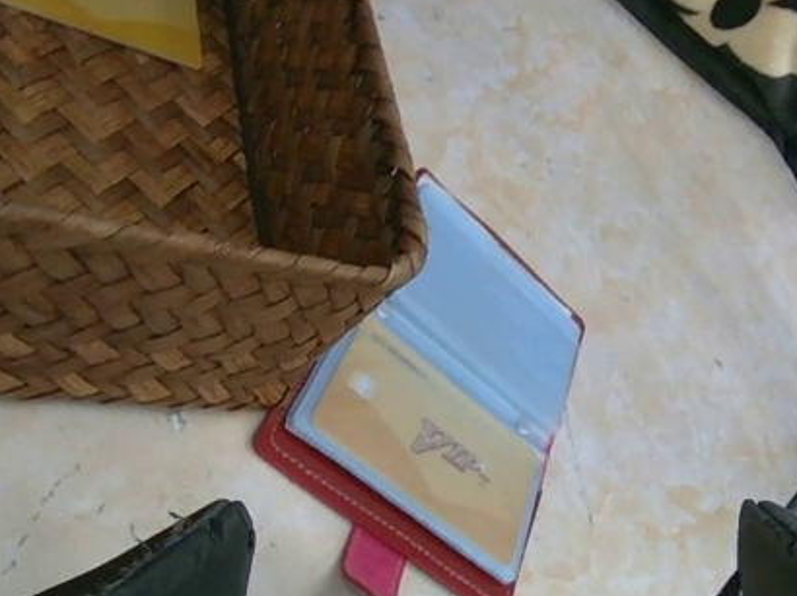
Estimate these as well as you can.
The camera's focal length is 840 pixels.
By my estimate, the gold credit card at (395, 414) is 11.1 inches from the camera.
The maximum extent of the gold credit card at (395, 414) is roughly 3.4 inches.
